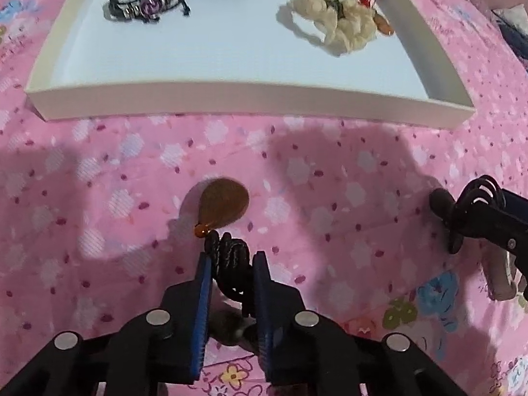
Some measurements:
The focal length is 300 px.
How wide is the brown teardrop pendant from the gripper's point of view? Measure in cm. Tell me briefly. 2.5 centimetres wide.
Quick one: depth of the brown teardrop pendant? Measure in cm. Tell me briefly. The depth is 15.5 centimetres.
